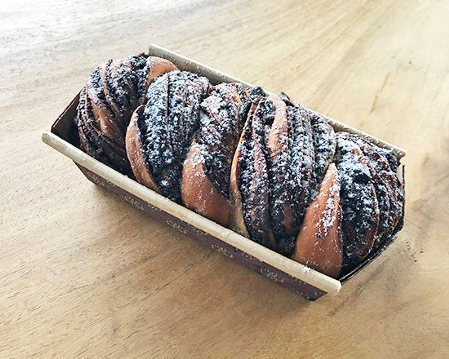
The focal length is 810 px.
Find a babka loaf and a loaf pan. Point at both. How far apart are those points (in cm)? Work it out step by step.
Babka loaf: at (244, 160), depth ~ 47.9 cm
Loaf pan: at (196, 221), depth ~ 47.5 cm
Gap in the image plane ~ 4.6 cm
Depth gap = 47.9 - 47.5 = 0.4 cm
Total distance = sqrt(gap in the image plane**2 + depth gap**2) = sqrt(4.6**2 + 0.4**2) = 4.6 cm
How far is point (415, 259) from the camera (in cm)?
53.6
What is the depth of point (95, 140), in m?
0.507
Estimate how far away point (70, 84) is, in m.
0.628
